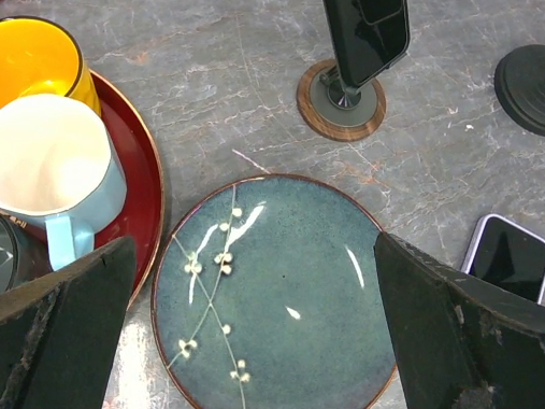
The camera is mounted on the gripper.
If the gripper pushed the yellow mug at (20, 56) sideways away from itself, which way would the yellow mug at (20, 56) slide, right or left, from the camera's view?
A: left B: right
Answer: A
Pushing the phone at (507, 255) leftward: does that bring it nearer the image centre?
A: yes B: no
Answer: A
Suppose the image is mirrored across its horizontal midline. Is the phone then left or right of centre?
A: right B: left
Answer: A
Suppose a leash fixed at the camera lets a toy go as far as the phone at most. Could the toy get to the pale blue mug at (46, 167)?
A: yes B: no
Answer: A
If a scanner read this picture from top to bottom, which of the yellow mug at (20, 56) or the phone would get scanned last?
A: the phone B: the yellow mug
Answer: A
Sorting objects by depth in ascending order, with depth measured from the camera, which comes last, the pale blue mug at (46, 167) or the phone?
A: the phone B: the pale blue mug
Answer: A
